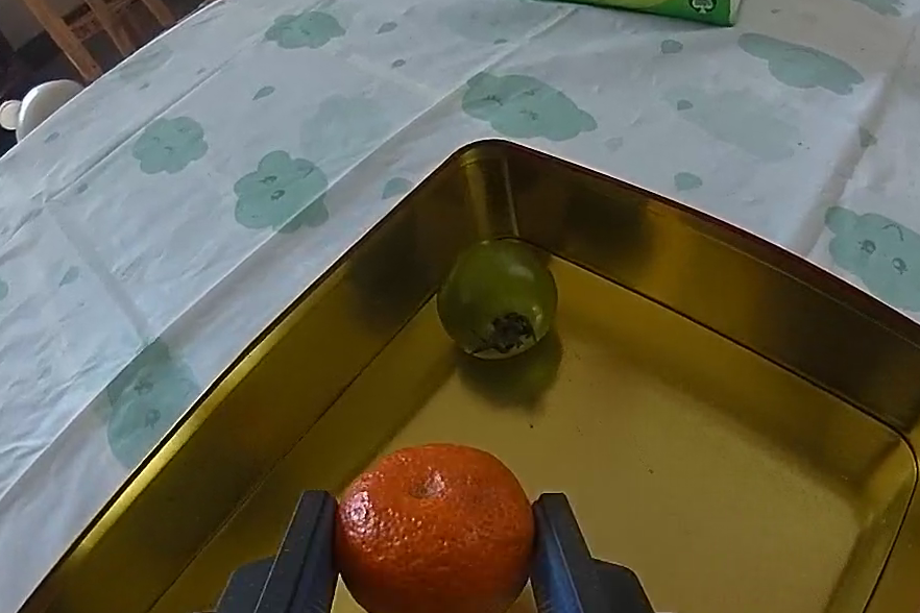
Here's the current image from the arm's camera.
**Question:** How far should the jaws open to grab the green tomato @ [499, 297]?
**Answer:** 1.4 in

**Question:** Distance of the green tomato @ [499, 297] from the lens?
**Answer:** 7.4 in

